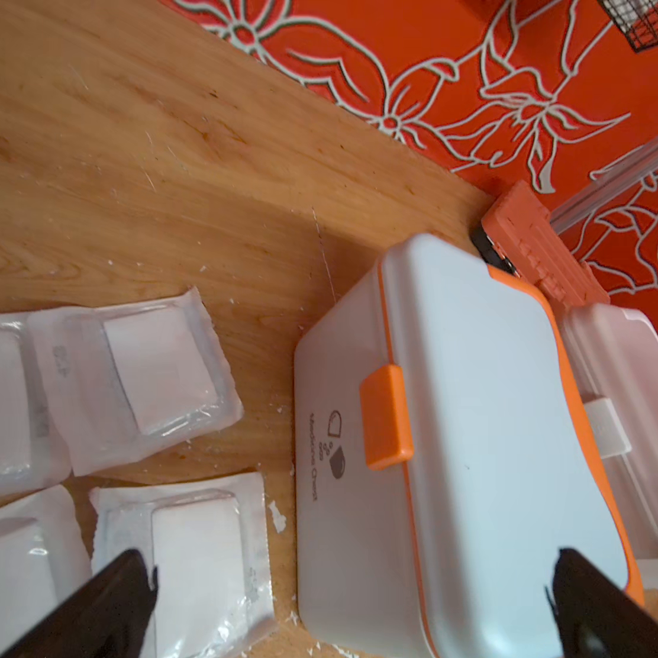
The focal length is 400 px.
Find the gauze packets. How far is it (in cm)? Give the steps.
Position in the image: (172, 363)
Opposite edges: (119, 305), (157, 451)
Size in pixels = sqrt((157 - 119)^2 + (451 - 305)^2) = 151 px
Actual size ≈ 9.5 cm
Depth = focal length * actual size / size in pixels = 400 * 9.5 / 151 = 25.2 cm
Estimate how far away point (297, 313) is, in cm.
35.7
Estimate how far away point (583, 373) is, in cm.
34.4
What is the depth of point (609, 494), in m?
0.238
